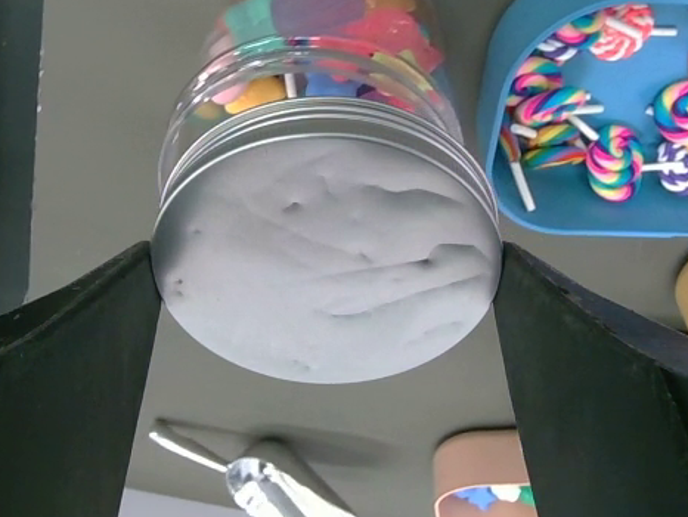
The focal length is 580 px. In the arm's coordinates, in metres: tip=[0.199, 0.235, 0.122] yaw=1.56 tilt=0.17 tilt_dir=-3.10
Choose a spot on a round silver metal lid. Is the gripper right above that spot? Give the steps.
Round silver metal lid: at (329, 245)
Spot straight below the gripper: (329, 256)
Error right in the picture ≈ 0.000 m
Error up in the picture ≈ 0.015 m
Picture right, in the arm's axes = (cos(yaw), sin(yaw)) = (cos(1.56), sin(1.56)) = (0.011, 1.000)
Picture up, in the arm's axes = (-sin(yaw), cos(yaw)) = (-1.000, 0.011)
Move = error right × picture right + error up × picture up = 0.000 × (0.011, 1.000) + 0.015 × (-1.000, 0.011) = (-0.015, 0.000) m
New position = tip + move = (0.199, 0.235) + (-0.015, 0.000) = (0.184, 0.235) m
Length of the move = √((-0.015)² + 0.000²) = 0.015 m
Lined up (within 0.02 m)? 0.015 < 0.02, so yes
